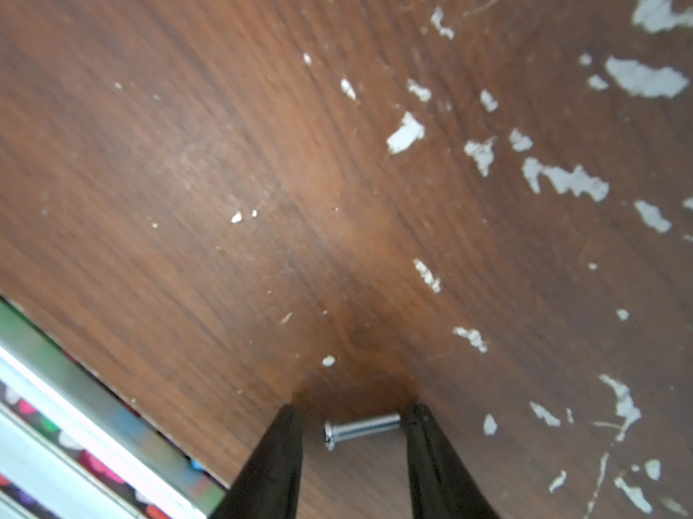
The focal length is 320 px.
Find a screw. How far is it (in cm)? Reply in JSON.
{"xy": [384, 423], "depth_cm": 9.6}
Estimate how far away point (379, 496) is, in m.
0.103
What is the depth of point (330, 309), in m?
0.088
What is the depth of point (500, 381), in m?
0.092
